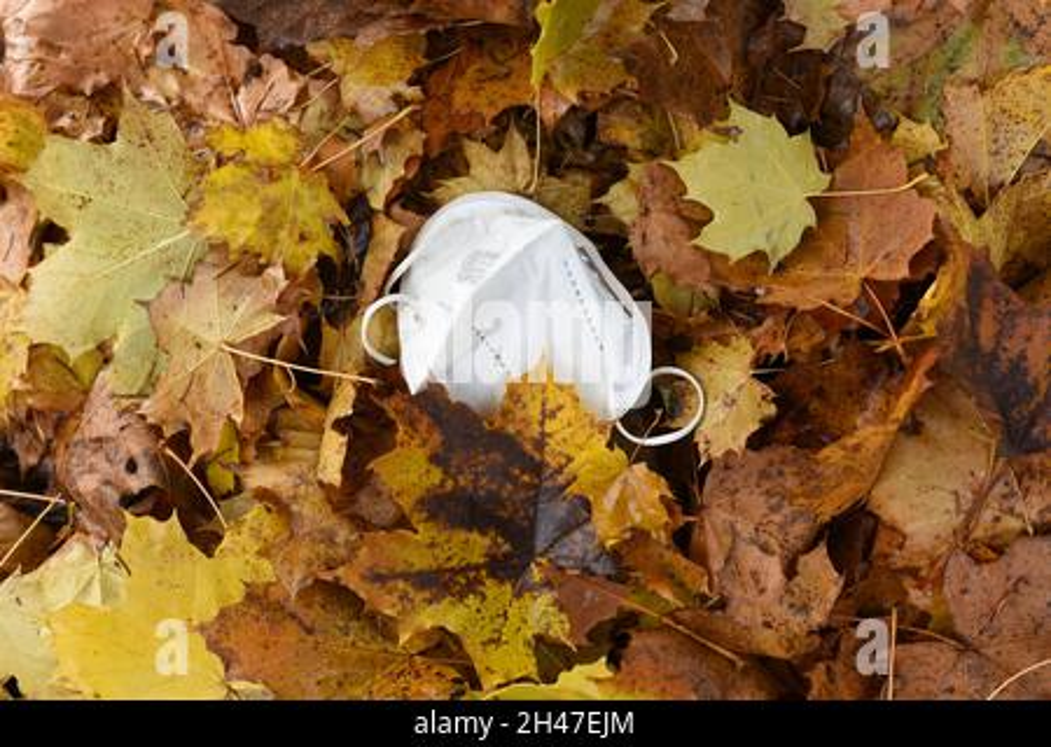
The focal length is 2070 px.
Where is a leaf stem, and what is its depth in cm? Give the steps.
Location: (295, 365)
Edges: (220, 348), (377, 381)
Apparent span = √((377 − 220)² + (381 − 348)²) = 160 px
Real span ≈ 7.3 cm
Depth = focal length × real span / apparent span = 2070 × 7.3 / 160 = 94.4 cm
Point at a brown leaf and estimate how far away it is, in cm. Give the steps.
Location: (321, 650)
Edges: (211, 622), (461, 685)
Apparent span = √((461 − 211)² + (685 − 622)²) = 258 px
Real span ≈ 11.2 cm
Depth = focal length × real span / apparent span = 2070 × 11.2 / 258 = 89.9 cm
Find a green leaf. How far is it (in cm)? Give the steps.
Location: (110, 239)
Edges: (117, 393), (134, 101)
Apparent span = √((134 − 117)² + (393 − 101)²) = 292 px
Real span ≈ 13.4 cm
Depth = focal length × real span / apparent span = 2070 × 13.4 / 292 = 95.0 cm
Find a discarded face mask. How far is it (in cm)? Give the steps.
Location: (519, 311)
Edges: (402, 262), (704, 393)
Apparent span = √((704 − 402)² + (393 − 262)²) = 329 px
Real span ≈ 14.9 cm
Depth = focal length × real span / apparent span = 2070 × 14.9 / 329 = 93.7 cm
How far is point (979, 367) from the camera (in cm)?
88.8
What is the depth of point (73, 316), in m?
0.948
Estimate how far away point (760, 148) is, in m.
0.932
